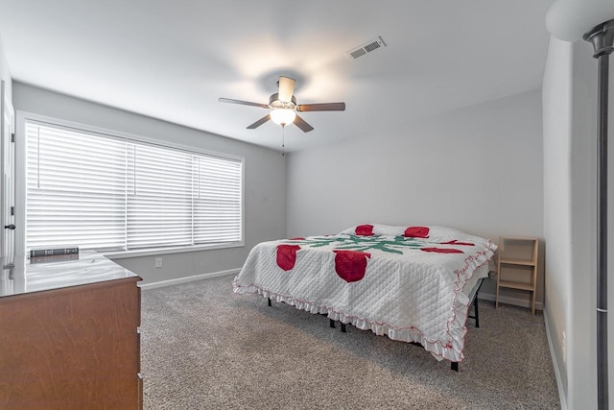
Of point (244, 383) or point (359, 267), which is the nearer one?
point (244, 383)

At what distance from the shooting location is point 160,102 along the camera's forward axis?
10.5ft

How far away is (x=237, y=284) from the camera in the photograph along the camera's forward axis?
2.93m

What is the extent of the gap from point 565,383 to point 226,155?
4.52 m

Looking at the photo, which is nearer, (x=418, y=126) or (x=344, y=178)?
(x=418, y=126)

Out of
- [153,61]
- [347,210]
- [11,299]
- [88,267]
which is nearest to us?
[11,299]

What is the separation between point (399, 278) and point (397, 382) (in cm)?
60

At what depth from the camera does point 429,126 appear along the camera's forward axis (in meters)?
3.71

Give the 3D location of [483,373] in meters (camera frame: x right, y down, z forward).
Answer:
(1.10, 1.05, 1.70)

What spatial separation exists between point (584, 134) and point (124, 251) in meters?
4.36

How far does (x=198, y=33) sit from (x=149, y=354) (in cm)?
236

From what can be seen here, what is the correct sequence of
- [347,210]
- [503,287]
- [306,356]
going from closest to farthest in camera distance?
[306,356] → [503,287] → [347,210]

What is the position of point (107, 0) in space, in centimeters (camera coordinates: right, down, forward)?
(-124, -127, 170)

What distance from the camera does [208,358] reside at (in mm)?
1902

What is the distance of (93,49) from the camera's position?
2.21 m

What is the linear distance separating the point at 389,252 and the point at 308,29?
179 cm

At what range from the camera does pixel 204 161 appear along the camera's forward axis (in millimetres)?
4398

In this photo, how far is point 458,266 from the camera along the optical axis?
1852mm

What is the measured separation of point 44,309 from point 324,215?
13.9ft

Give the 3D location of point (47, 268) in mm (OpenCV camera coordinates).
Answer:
(-1211, 296, 1278)

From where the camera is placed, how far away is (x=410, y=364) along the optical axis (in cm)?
183

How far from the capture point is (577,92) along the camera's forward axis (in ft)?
4.09

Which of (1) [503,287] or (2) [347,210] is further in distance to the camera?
(2) [347,210]
